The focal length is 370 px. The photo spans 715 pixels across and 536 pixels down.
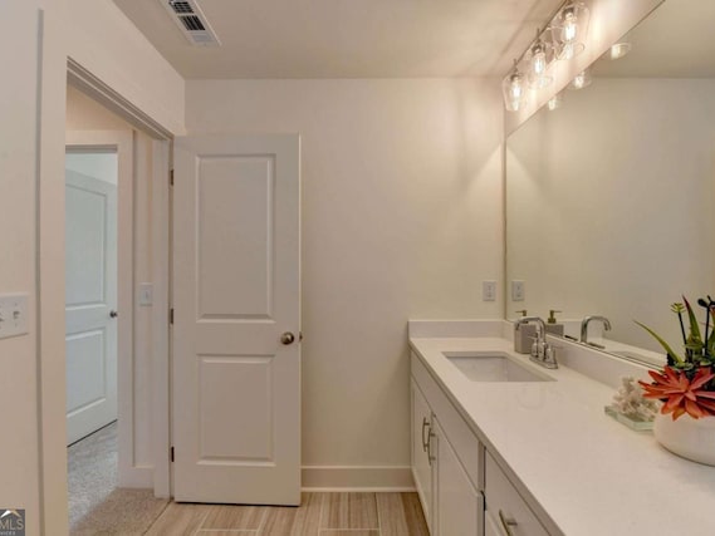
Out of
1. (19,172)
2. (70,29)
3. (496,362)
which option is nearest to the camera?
(19,172)

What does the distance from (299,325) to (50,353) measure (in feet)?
3.47

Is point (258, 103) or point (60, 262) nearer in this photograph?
point (60, 262)

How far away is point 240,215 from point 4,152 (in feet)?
3.38

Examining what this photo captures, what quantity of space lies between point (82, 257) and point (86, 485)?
5.22 feet

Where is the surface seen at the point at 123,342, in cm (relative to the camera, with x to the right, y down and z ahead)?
(-134, 42, 210)

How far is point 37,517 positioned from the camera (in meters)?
1.11

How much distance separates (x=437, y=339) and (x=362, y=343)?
0.42 metres

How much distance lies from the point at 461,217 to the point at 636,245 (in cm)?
100

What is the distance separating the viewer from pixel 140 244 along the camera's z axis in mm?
2084

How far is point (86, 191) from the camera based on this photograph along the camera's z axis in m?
2.83

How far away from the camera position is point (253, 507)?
6.43 ft

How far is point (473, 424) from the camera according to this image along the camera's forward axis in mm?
1036

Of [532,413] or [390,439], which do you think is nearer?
[532,413]

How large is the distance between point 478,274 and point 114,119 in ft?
7.49

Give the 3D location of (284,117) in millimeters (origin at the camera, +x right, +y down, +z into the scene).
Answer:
(-421, -866, 2141)

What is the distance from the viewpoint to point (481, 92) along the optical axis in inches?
85.0

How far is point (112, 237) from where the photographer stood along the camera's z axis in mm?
3078

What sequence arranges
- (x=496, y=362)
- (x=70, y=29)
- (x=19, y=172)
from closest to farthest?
(x=19, y=172), (x=70, y=29), (x=496, y=362)

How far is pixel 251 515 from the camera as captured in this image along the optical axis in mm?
1902

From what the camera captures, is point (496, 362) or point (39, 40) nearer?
point (39, 40)

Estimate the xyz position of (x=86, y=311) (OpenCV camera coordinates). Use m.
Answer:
(-2.08, 0.34, 2.81)

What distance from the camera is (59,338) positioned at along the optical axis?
3.90ft
